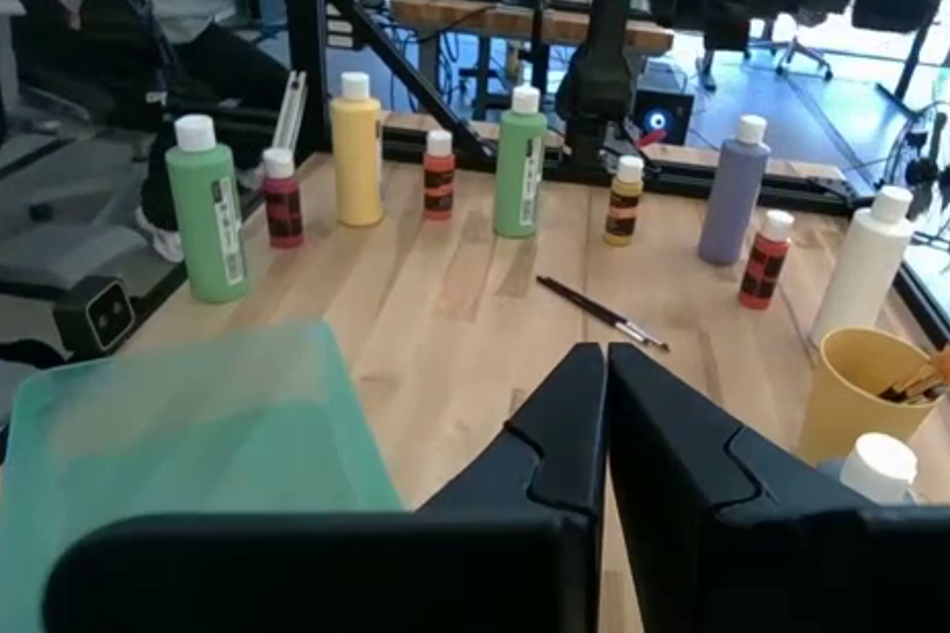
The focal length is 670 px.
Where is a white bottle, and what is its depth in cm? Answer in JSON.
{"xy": [879, 234], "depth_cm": 55.5}
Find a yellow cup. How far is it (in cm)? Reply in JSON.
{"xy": [871, 359], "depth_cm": 47.7}
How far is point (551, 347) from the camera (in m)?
0.590
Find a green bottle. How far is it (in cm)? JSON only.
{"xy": [201, 173], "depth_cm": 53.5}
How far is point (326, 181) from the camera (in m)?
0.820
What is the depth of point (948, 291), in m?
2.400
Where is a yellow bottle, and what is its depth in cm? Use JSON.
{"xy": [357, 111], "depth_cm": 66.5}
